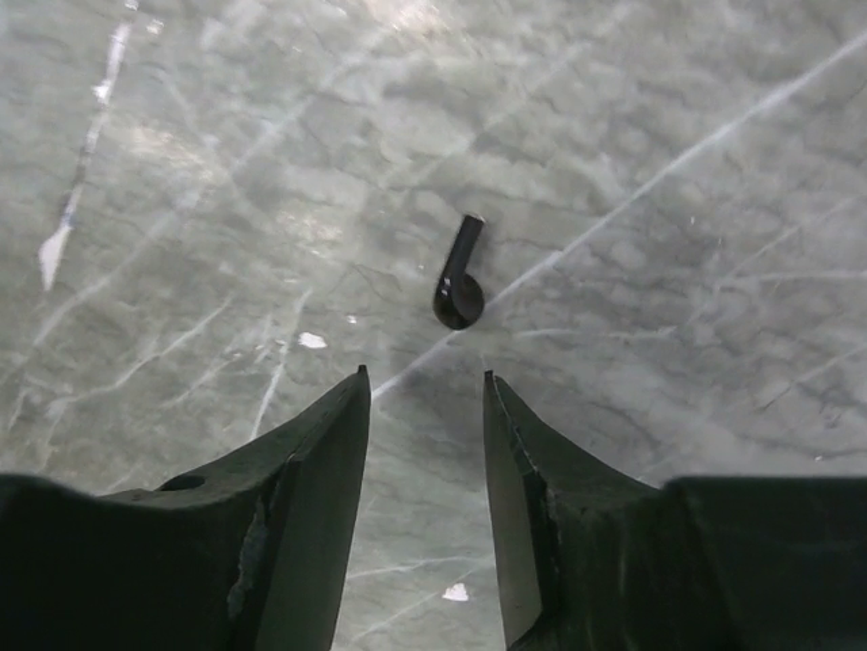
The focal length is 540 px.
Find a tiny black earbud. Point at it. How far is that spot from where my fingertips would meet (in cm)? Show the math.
Where the fingertips would meet: pixel (424, 388), depth ~ 14.9 cm
Tiny black earbud: pixel (458, 297), depth ~ 15.4 cm
Forward = object depth - fingertip depth = 15.4 - 14.9 = 0.5 cm
Right of the fingertips ~ 1.0 cm
Down from the fingertips ~ -2.6 cm
Distance = sqrt(forward**2 + right**2 + down**2) = sqrt(0.5**2 + 1.0**2 + (-2.6)**2) = 2.8 cm
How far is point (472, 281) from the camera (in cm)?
15.6
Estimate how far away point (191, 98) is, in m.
0.149
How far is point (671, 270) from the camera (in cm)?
15.0
